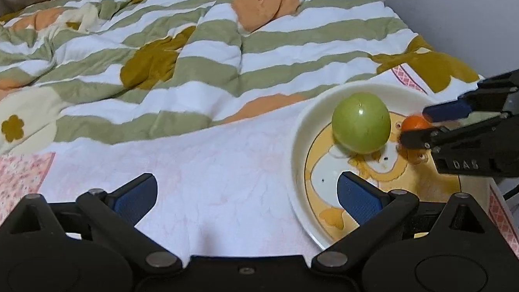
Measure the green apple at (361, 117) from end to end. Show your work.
Physical span ≈ 5.7 cm
Edges: (361, 91), (361, 155)
Span in the image = 155 − 91 = 64 px
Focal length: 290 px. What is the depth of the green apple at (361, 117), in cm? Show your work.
Distance from the camera = focal length × physical span / span in the image = 290 × 5.7 / 64 = 25.8 cm
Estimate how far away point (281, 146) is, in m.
0.281
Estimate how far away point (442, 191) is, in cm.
22.6
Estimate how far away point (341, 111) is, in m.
0.248
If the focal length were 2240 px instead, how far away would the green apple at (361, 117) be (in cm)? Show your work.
Distance from the camera = focal length × physical span / span in the image = 2240 × 5.7 / 64 = 199.5 cm
